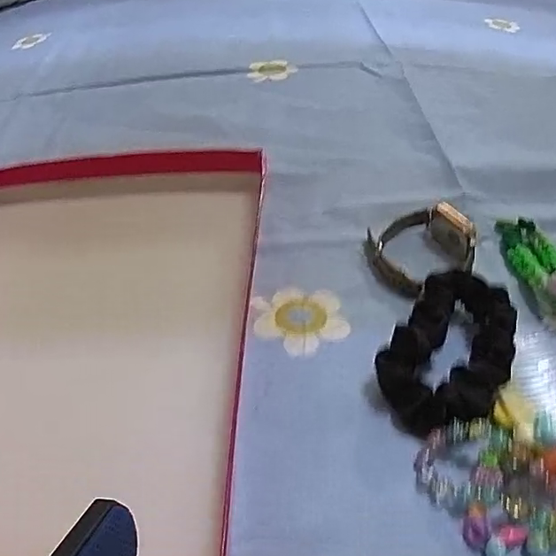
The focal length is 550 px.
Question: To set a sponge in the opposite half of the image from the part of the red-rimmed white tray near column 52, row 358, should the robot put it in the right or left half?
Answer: right

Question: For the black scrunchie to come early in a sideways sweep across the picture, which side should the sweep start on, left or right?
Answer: right

